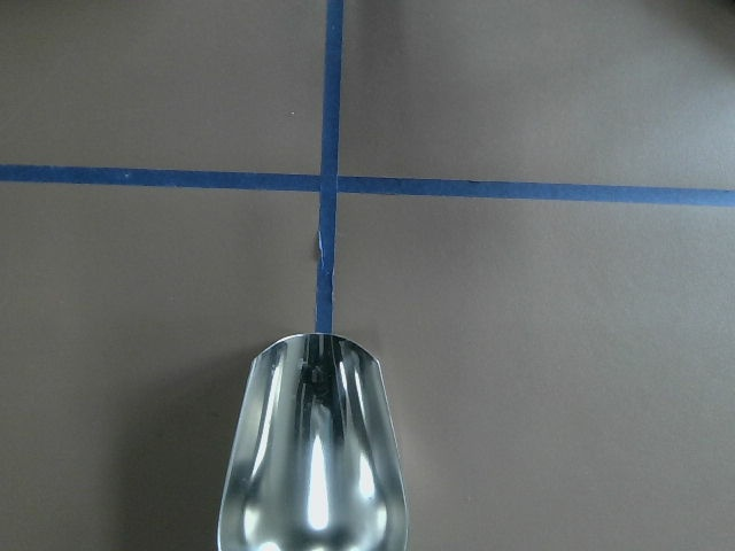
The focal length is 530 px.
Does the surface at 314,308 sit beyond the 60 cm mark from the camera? no
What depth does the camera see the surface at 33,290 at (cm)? 30.8
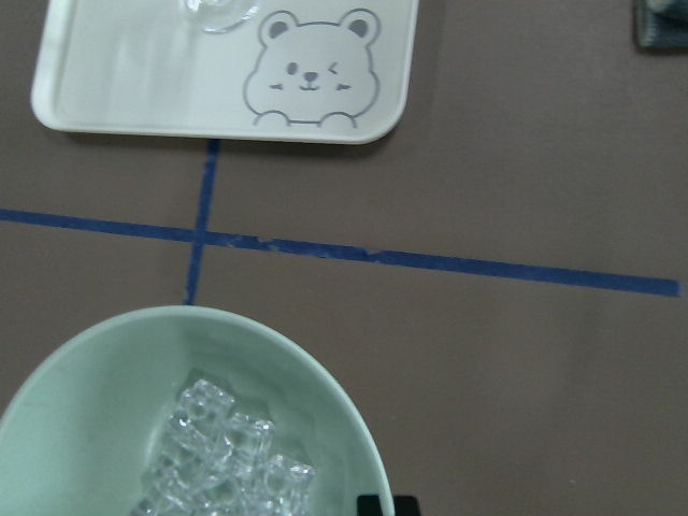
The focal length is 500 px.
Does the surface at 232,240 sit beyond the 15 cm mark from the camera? yes
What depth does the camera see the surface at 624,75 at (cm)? 32.1
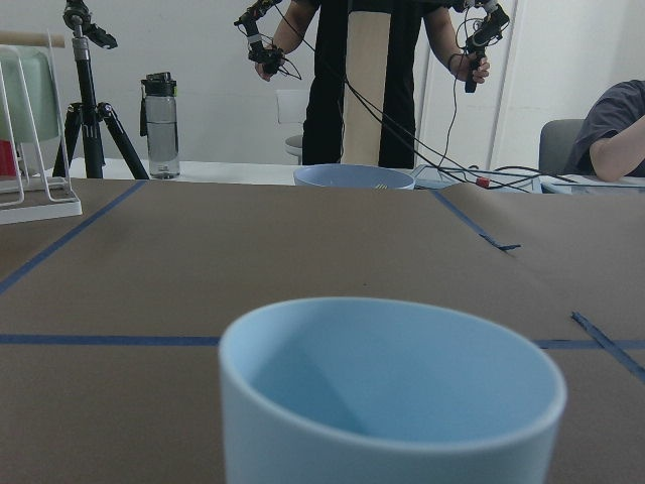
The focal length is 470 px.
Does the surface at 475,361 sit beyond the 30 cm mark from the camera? no
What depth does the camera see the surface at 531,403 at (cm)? 13.8
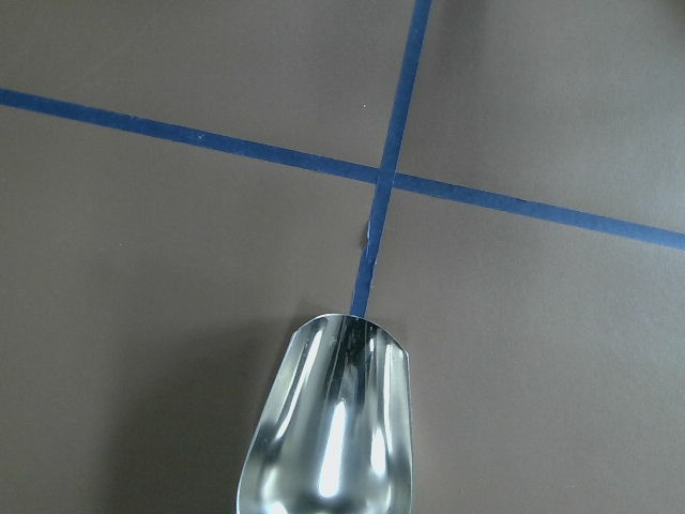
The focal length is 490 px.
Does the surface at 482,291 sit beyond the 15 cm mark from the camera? yes
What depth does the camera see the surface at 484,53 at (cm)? 31.3
